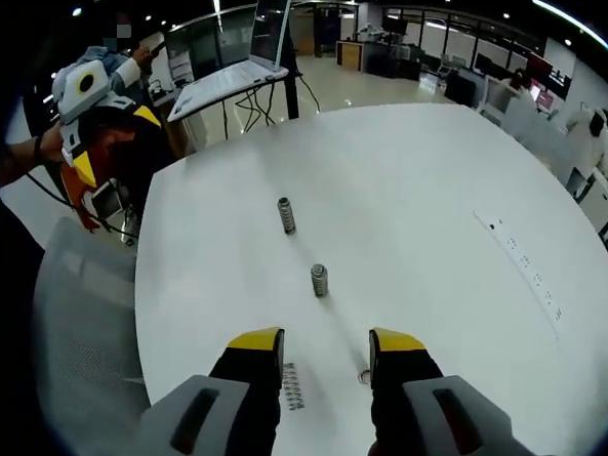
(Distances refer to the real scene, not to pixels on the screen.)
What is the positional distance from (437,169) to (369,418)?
424mm

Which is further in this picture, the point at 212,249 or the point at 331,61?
the point at 331,61

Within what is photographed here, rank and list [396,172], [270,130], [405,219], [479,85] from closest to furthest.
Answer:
[405,219] → [396,172] → [270,130] → [479,85]

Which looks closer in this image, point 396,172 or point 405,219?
point 405,219

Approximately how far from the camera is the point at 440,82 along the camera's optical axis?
3294mm

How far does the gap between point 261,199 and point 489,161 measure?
54.7 centimetres

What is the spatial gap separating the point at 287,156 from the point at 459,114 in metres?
0.684

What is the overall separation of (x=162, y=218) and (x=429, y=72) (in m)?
5.665

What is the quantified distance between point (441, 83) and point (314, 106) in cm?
334.1

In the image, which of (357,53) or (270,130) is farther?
(357,53)

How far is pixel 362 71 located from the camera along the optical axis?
3.708 meters

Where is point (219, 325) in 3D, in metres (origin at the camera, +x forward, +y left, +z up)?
(0.222, 0.100, -0.112)

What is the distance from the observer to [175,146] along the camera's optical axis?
1.724 metres

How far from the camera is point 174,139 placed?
5.579ft

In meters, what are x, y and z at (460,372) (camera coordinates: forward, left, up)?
(0.151, -0.169, -0.159)

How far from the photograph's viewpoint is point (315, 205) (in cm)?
32.2

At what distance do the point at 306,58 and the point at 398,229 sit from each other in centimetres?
708.2

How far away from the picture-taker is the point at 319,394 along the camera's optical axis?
0.550 ft

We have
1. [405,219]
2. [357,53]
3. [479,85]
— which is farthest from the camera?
[357,53]

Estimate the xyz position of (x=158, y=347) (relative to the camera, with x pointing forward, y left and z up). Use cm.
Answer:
(20.3, 19.4, -15.1)

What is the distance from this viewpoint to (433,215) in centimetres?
28.9

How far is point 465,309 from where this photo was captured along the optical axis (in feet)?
0.641

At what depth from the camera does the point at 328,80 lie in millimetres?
3420
